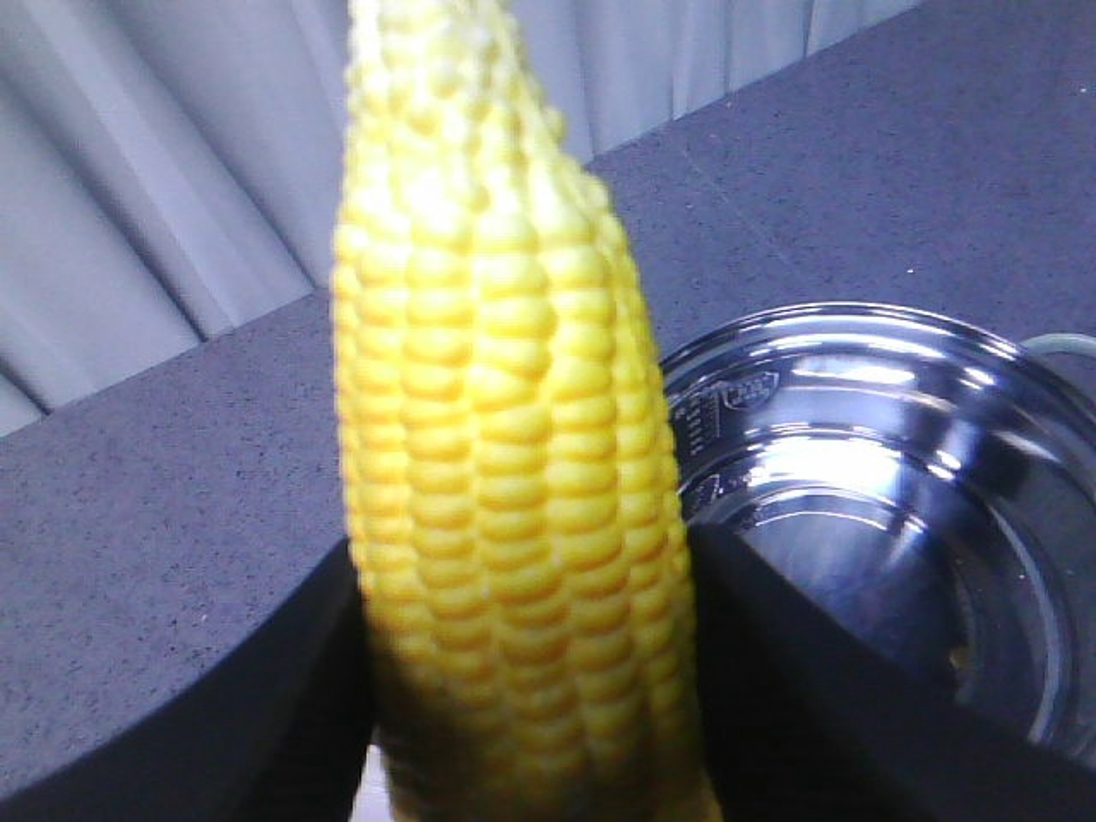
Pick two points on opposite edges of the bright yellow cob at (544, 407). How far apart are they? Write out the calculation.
Actual size: about 3.7 cm
Endpoints: (342, 432), (662, 394)
Apparent size = sqrt((662 - 342)^2 + (432 - 394)^2) = 322 px
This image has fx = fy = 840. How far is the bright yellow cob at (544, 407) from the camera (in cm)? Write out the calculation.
Depth = focal length * actual size / apparent size = 840 * 3.7 / 322 = 9.7 cm
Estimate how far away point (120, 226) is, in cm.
57.0
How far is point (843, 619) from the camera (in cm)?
41.6
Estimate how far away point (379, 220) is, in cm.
8.9
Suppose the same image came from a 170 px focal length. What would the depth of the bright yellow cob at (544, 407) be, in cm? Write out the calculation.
Depth = focal length * actual size / apparent size = 170 * 3.7 / 322 = 2.0 cm
